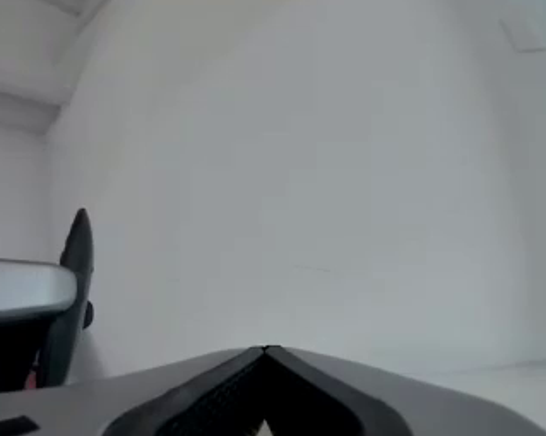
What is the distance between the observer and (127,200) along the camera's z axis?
0.880m

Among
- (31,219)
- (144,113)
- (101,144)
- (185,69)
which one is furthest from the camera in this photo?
(31,219)

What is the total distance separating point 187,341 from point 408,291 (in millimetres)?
659

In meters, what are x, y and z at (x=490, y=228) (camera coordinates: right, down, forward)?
(0.418, 0.019, 0.415)

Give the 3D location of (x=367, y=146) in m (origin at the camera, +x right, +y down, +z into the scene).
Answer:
(0.199, -0.152, 0.521)

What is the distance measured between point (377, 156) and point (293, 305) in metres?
0.385

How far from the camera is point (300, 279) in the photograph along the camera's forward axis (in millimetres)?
588

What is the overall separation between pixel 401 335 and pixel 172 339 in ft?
2.289

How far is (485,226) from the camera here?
420 mm

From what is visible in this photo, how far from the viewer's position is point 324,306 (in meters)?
0.561

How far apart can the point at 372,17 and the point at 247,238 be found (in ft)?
2.040

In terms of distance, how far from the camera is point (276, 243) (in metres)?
0.614

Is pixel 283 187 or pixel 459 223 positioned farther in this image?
pixel 283 187

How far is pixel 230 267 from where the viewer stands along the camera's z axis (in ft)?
2.211

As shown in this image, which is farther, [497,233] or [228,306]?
[228,306]

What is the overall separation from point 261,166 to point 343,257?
0.292m

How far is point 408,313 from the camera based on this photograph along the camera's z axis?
1.584ft

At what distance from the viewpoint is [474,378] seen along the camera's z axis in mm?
405

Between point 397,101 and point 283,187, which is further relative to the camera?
point 283,187

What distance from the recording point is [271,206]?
2.034ft

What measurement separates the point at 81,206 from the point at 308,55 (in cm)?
117.3

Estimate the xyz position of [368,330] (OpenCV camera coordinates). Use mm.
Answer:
(209, 245, 517)

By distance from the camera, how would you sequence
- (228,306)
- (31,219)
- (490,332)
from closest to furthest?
(490,332) < (228,306) < (31,219)
